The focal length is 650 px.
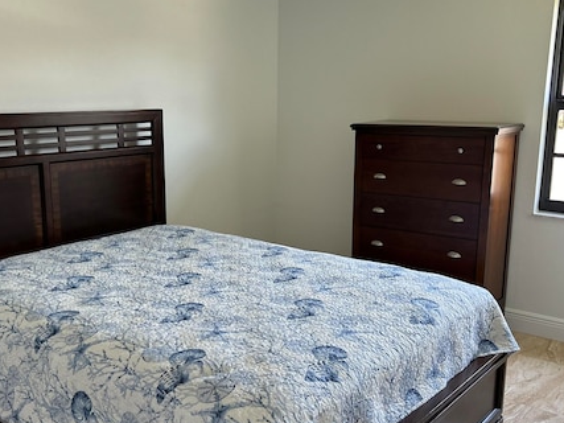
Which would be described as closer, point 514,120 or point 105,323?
point 105,323

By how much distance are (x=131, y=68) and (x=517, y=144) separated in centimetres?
218

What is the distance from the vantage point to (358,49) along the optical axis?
419 cm

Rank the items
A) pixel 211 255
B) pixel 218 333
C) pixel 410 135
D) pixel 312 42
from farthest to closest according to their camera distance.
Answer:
pixel 312 42
pixel 410 135
pixel 211 255
pixel 218 333

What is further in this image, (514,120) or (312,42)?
(312,42)

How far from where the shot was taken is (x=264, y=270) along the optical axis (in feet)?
8.85

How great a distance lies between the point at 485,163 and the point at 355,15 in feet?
4.65

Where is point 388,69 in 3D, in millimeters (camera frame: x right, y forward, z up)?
(662, 4087, 880)

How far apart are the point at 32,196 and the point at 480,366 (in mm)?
2121

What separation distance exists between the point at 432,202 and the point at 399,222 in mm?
232

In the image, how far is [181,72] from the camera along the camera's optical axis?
12.9 feet

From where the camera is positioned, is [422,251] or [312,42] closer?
[422,251]

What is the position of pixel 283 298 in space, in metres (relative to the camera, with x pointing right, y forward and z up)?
(0.00, 2.33, -0.31)

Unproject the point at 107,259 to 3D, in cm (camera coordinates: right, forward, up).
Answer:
(-77, 284, -21)

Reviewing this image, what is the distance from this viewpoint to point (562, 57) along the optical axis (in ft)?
11.8

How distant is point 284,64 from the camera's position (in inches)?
179

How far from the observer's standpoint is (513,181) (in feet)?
12.1

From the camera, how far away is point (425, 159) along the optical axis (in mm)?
3523

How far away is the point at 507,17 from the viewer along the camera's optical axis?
11.9 ft

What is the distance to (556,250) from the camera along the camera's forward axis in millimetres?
3653

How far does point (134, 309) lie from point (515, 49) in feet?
8.51

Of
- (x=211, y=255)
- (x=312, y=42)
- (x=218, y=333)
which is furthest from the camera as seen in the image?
(x=312, y=42)

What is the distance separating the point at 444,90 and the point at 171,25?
65.0 inches
